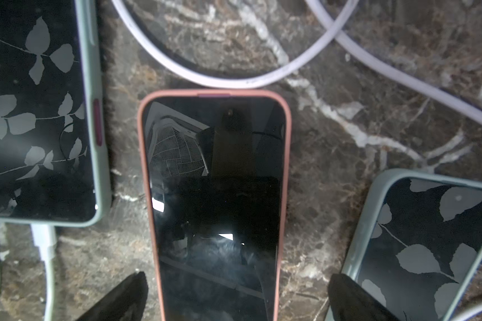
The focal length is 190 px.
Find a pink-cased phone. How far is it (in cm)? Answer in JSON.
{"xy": [216, 190], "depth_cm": 10.4}
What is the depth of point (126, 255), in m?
0.122
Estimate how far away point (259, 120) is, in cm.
9.6
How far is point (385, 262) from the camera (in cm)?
11.2
